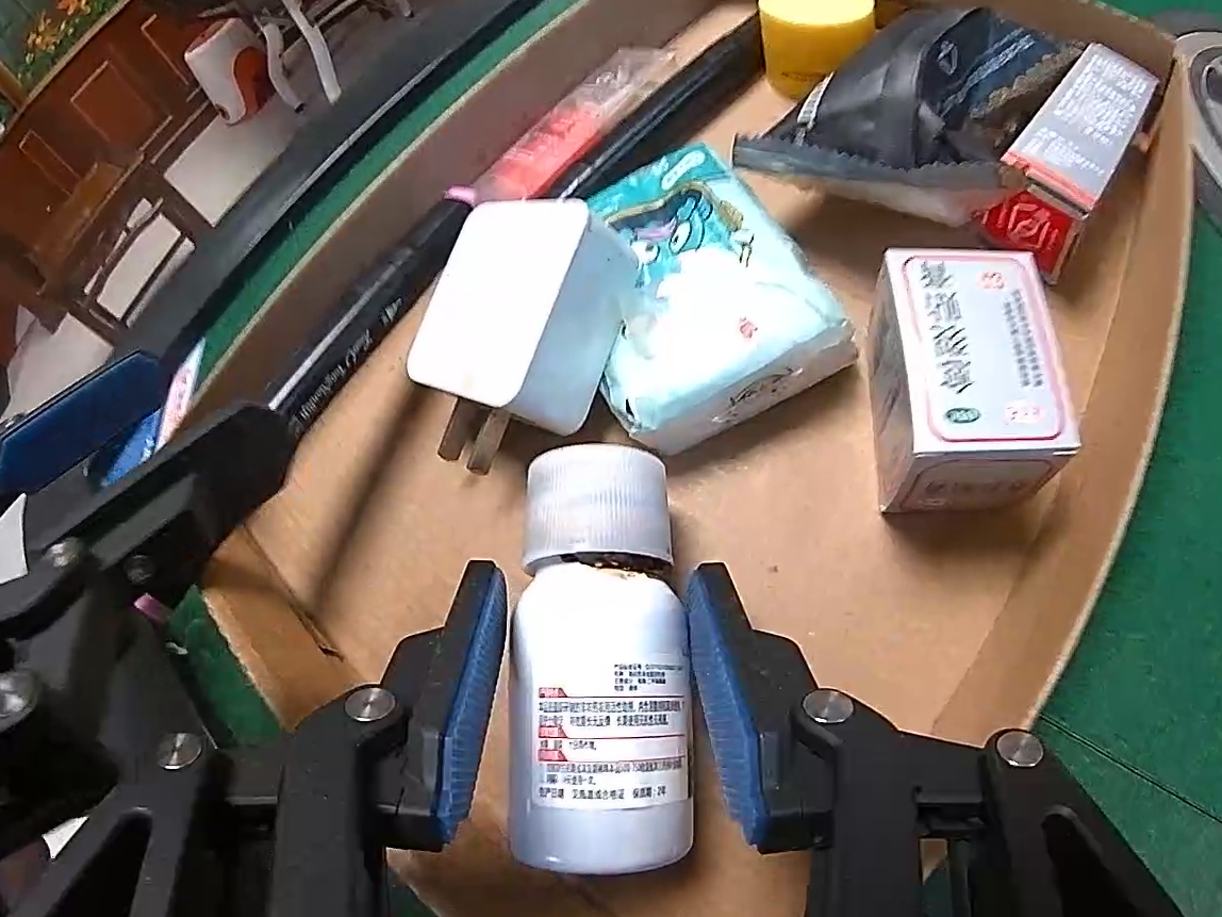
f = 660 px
[INFO] breadth of the white pill bottle: 3.0cm.
[INFO] true distance the white pill bottle at (598,624) to the shallow cardboard box at (953,624): 7.4cm.
